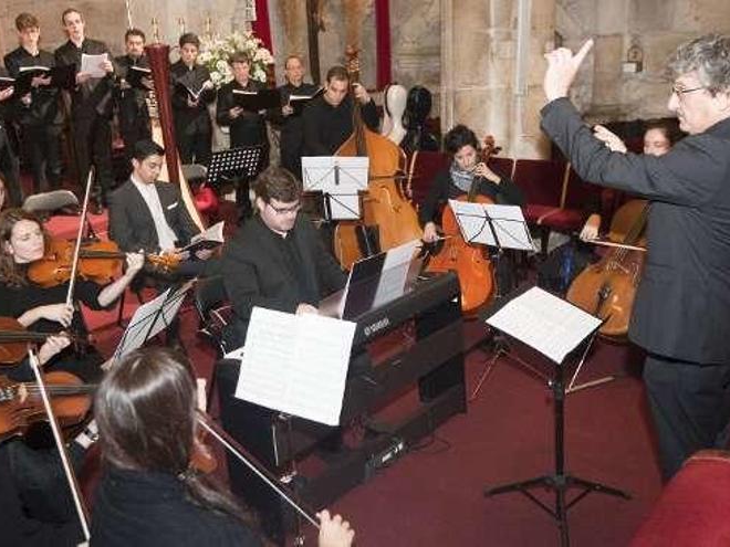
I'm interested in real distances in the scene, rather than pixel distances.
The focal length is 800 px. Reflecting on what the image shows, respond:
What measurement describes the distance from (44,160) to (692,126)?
7241 mm

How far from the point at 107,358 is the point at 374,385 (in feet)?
7.68

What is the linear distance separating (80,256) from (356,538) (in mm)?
2202

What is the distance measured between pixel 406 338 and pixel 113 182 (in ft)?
15.4

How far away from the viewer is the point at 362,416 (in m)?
4.54

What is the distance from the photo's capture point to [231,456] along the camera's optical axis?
11.9 feet

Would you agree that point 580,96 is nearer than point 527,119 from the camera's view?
No

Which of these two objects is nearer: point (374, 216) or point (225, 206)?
point (374, 216)

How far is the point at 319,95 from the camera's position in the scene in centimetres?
842

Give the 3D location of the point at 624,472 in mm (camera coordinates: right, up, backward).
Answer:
(1309, -1005, -4016)

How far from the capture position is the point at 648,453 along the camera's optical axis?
417 centimetres

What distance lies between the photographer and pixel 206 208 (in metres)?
7.78

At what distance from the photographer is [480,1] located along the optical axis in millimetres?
7993

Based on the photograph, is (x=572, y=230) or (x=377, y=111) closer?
(x=572, y=230)

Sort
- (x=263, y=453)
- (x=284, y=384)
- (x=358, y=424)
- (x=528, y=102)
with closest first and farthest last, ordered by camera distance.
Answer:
(x=284, y=384), (x=263, y=453), (x=358, y=424), (x=528, y=102)

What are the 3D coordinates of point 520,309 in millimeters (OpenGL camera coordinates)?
(632, -148, -3237)

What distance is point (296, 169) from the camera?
8.86 metres

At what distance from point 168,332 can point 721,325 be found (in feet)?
11.4

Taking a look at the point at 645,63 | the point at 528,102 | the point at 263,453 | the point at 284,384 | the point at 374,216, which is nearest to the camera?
the point at 284,384

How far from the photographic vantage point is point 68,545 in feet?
9.62

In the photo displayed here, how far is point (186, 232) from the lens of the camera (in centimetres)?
575

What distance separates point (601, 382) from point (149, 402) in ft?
12.4

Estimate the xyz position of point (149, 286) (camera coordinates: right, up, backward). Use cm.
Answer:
(-154, -9, -570)
